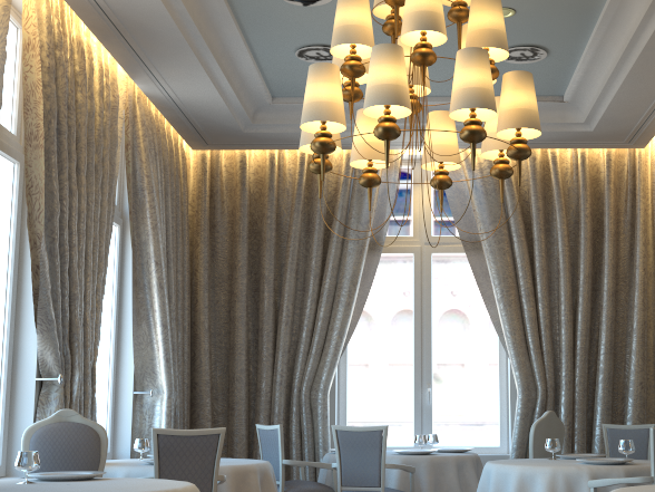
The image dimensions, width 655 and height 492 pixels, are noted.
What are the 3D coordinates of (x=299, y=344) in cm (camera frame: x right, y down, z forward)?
(-30, 104, 1051)

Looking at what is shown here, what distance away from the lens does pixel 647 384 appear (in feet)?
33.9

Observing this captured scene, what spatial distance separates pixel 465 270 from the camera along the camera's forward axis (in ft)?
57.1

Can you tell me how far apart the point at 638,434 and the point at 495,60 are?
14.9 ft

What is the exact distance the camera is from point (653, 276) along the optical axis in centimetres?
1051

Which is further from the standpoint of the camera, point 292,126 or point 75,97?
point 292,126

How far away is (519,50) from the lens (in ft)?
27.8

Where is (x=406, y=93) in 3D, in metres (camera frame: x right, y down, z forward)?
(0.41, -0.80, 5.18)

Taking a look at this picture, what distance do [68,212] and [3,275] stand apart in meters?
0.62

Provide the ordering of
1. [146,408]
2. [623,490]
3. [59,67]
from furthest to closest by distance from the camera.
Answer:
[146,408], [59,67], [623,490]

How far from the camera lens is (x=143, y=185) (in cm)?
920

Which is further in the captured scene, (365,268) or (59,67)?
(365,268)

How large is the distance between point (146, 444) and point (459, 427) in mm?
9839

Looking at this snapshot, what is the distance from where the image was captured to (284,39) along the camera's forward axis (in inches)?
332

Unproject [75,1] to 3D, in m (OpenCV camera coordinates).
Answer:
(-1.77, -1.72, 7.13)

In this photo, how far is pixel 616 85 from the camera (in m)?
8.68

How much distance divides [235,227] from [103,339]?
6.56 ft

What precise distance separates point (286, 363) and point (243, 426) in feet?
2.60

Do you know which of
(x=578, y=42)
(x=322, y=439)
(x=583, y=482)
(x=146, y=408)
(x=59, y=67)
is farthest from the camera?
(x=322, y=439)

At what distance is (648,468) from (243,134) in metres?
5.45

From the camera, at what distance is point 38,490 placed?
479 centimetres

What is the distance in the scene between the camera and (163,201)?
9.67 meters

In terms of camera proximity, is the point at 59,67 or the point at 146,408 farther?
the point at 146,408
